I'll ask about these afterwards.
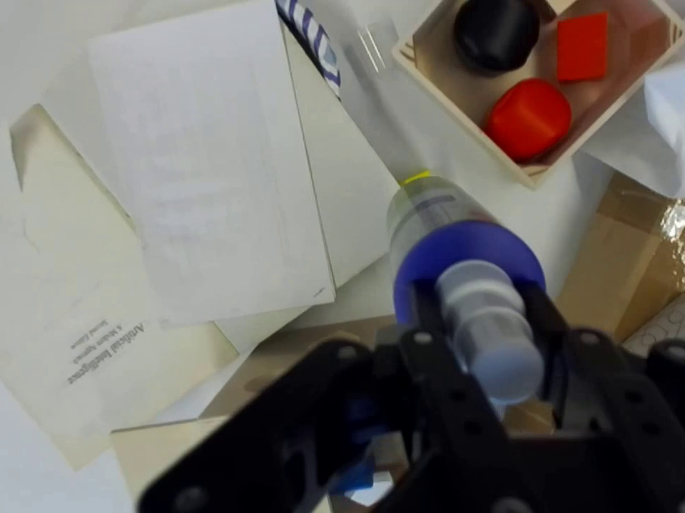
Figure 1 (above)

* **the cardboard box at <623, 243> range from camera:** 36.6 cm
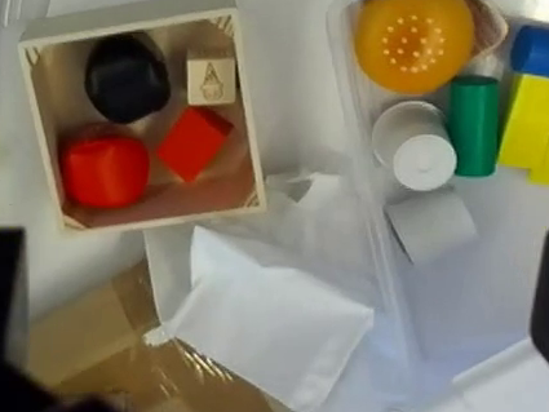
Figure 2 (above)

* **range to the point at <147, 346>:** 65.4 cm
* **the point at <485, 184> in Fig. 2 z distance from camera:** 67.8 cm
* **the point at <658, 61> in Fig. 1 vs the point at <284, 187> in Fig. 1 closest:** the point at <658, 61> in Fig. 1
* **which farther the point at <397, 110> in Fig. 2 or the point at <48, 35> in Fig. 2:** the point at <397, 110> in Fig. 2
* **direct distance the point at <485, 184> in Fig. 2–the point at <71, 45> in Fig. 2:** 29.4 cm
